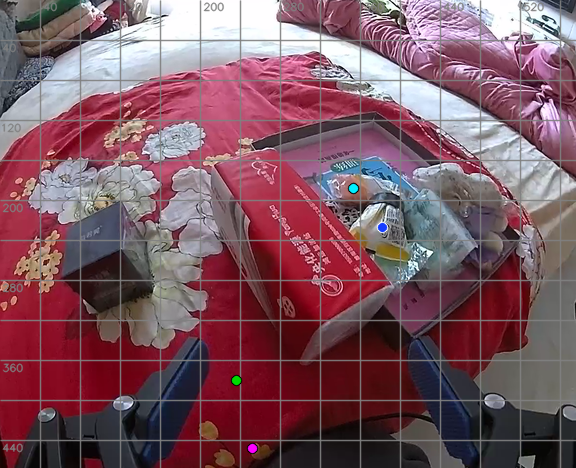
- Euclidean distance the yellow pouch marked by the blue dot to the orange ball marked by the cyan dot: 2.6 in.
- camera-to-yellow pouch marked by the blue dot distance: 10.0 in.
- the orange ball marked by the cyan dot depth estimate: 11.9 in.
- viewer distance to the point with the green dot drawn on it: 9.0 in.
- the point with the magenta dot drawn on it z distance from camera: 7.7 in.
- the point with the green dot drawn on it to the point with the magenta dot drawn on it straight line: 2.4 in.
